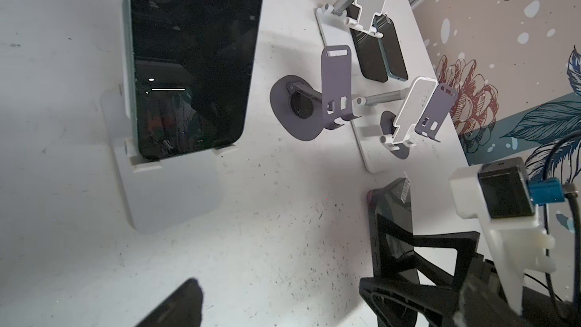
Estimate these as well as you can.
(1) If this photo were placed immediately to the left of another photo, would the dark phone located at 193,26 be closer to the join than to this photo's outer edge?
Solution: no
(2) Would the left arm have the shorter reach to the dark phone located at 193,26, if arms stood at the photo's left and right edges?
Solution: yes
